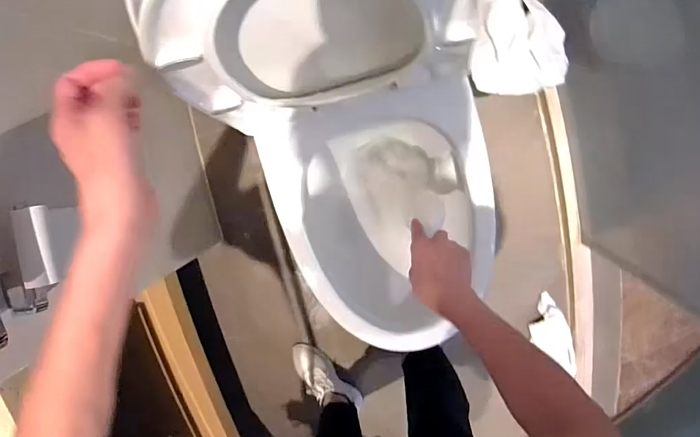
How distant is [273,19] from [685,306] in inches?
36.63

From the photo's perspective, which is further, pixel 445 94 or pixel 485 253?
pixel 485 253

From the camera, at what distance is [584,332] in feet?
3.530

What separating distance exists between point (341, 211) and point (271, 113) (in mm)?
283

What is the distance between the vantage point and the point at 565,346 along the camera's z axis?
1.091 meters

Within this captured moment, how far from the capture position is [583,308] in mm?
1060

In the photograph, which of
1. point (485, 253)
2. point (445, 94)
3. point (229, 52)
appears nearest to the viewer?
point (229, 52)

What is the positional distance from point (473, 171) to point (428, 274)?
223 mm

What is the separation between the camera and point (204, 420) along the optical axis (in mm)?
939

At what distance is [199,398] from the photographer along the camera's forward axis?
3.039 ft

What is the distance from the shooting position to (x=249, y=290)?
1.165m

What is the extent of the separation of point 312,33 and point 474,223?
1.368ft

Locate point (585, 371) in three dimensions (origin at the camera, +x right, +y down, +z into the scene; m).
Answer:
(0.734, 0.484, 1.094)

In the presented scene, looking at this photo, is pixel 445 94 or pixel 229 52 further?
pixel 445 94

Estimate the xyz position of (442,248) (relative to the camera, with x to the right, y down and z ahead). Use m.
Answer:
(0.129, 0.042, 0.572)

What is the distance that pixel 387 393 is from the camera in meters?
1.331

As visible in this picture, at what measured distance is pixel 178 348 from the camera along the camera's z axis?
89.8 centimetres

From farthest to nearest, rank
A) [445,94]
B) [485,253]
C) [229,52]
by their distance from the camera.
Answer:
[485,253] → [445,94] → [229,52]

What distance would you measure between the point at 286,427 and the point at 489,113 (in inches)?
44.92

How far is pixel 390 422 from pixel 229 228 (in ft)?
2.835

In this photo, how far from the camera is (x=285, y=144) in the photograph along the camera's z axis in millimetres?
669

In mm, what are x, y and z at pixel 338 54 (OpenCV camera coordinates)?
(-14, -220, 534)
